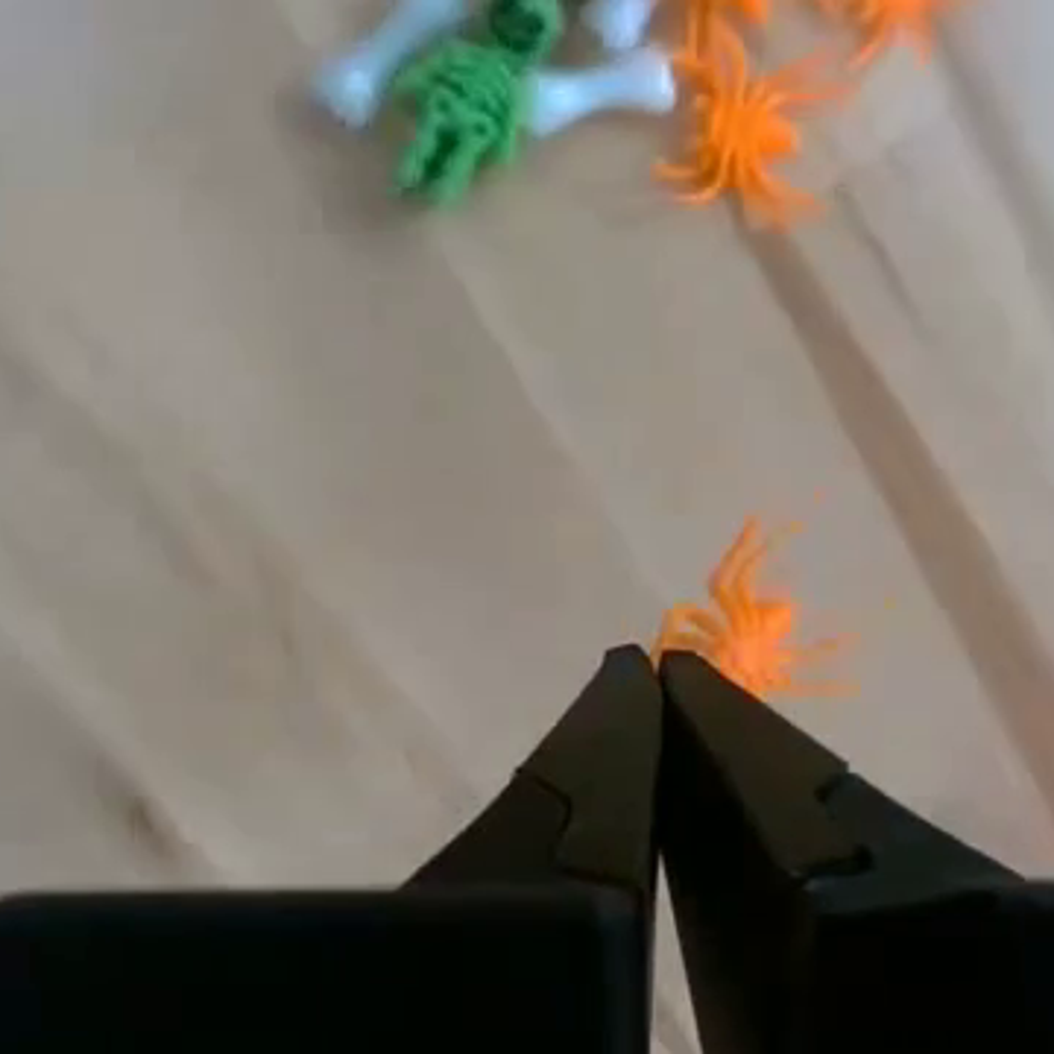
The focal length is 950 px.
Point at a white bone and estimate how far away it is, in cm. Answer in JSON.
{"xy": [358, 83], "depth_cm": 14.2}
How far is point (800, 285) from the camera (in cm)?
16.1
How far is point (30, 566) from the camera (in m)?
0.148
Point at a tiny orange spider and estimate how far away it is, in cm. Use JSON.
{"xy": [748, 628], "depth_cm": 17.2}
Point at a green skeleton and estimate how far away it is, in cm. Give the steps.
Pixel: (472, 101)
Opposite edges: (407, 67), (524, 113)
Apparent size = sqrt((524 - 407)**2 + (113 - 67)**2) = 126 px
True size ~ 1.9 cm
Depth = focal length * true size / apparent size = 950 * 1.9 / 126 = 14.3 cm
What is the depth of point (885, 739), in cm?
18.1
